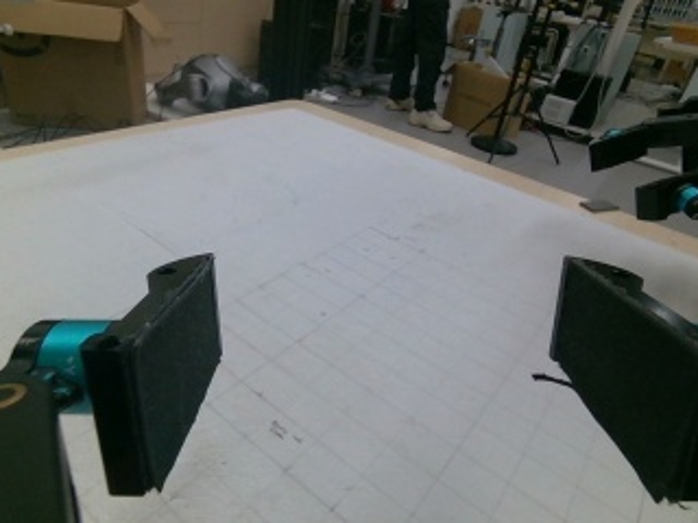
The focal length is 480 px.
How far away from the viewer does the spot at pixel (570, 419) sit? 23.4 cm.
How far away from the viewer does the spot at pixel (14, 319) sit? 23.3 cm.
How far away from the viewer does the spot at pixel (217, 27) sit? 273.1 cm.
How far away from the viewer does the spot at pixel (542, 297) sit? 32.4 cm.
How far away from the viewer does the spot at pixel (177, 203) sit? 35.8 cm.
